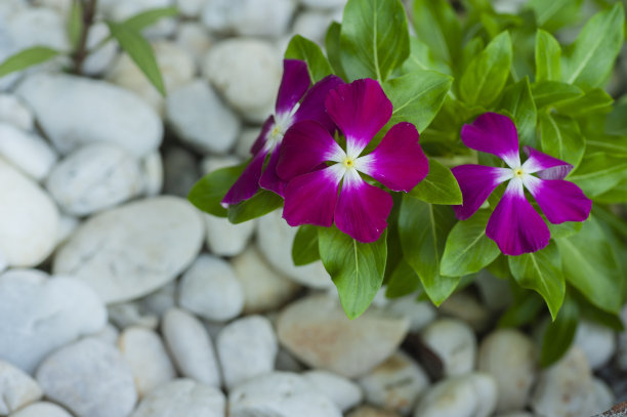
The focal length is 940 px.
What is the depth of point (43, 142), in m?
0.360
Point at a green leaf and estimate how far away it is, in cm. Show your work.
Pixel: (426, 244)
Edges: (415, 198), (440, 303)
Size in the image = sqrt((440 - 415)^2 + (303 - 198)^2) = 108 px
Actual size: about 3.1 cm
Depth = focal length * actual size / size in the image = 940 * 3.1 / 108 = 27.0 cm
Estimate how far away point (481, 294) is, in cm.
37.0
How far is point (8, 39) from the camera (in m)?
0.379
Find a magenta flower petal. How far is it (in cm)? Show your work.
Pixel: (359, 112)
Edges: (356, 156), (360, 80)
Size in the image = sqrt((360 - 356)^2 + (156 - 80)^2) = 76 px
Actual size: about 1.9 cm
Depth = focal length * actual size / size in the image = 940 * 1.9 / 76 = 23.5 cm
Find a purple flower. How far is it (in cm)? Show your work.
Pixel: (346, 165)
Edges: (309, 222), (389, 101)
Size in the image = sqrt((389 - 309)^2 + (222 - 101)^2) = 145 px
Actual size: about 3.6 cm
Depth = focal length * actual size / size in the image = 940 * 3.6 / 145 = 23.3 cm
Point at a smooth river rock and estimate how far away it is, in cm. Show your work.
Pixel: (133, 247)
Edges: (55, 272), (203, 223)
Size in the image = sqrt((203 - 55)^2 + (272 - 223)^2) = 156 px
Actual size: about 5.7 cm
Depth = focal length * actual size / size in the image = 940 * 5.7 / 156 = 34.3 cm
